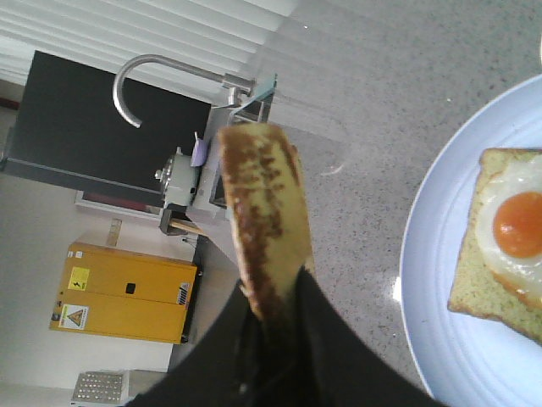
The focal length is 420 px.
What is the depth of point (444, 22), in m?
0.408
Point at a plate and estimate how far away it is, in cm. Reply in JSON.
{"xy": [472, 360], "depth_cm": 28.0}
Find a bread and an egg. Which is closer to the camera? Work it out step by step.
Bread: at (262, 177), depth ≈ 9.2 cm
Egg: at (509, 220), depth ≈ 24.1 cm
Comparison: 9.2 < 24.1
Closer: bread
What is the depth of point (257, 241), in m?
0.090
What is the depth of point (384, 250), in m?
0.406
